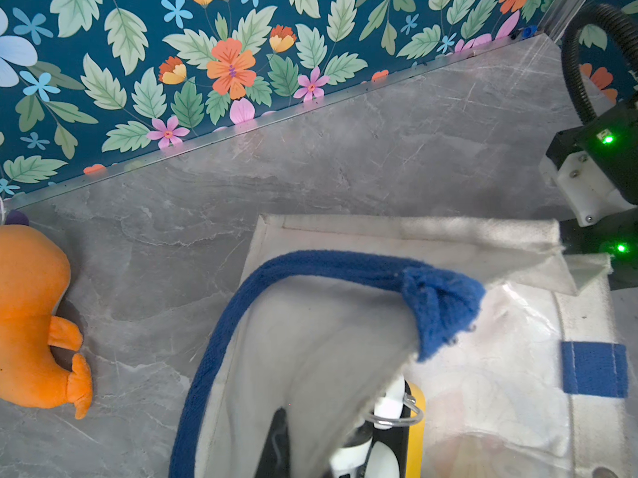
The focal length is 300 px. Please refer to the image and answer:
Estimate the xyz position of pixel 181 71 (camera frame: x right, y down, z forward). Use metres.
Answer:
(-0.190, -0.215, 0.412)

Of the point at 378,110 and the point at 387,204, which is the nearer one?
the point at 387,204

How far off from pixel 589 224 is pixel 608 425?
15.2 cm

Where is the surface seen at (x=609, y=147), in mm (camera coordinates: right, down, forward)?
(192, -56, 217)

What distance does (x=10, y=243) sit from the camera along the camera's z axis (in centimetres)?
31.3

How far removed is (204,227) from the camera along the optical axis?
0.41 metres

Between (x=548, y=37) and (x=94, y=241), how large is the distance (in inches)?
32.31

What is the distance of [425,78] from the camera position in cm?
54.2

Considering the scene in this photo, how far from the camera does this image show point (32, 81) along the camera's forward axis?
1.145ft

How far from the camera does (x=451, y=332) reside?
8.4cm

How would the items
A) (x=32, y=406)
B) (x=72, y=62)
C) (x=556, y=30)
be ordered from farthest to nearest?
(x=556, y=30), (x=72, y=62), (x=32, y=406)

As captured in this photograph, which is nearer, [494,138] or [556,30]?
[494,138]

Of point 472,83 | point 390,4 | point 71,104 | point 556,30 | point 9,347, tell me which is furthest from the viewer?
point 556,30

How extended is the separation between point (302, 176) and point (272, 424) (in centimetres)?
39.8

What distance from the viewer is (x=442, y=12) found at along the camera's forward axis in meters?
0.51

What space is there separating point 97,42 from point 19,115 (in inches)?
5.63

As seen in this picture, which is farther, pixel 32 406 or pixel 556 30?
pixel 556 30

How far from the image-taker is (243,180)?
449 millimetres

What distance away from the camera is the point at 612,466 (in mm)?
246

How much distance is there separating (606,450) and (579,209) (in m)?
0.18

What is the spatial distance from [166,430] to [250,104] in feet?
1.46

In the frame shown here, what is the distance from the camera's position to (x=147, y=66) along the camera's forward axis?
1.281ft

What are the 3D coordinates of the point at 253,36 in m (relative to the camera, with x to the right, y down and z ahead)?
(-0.091, -0.257, 0.417)
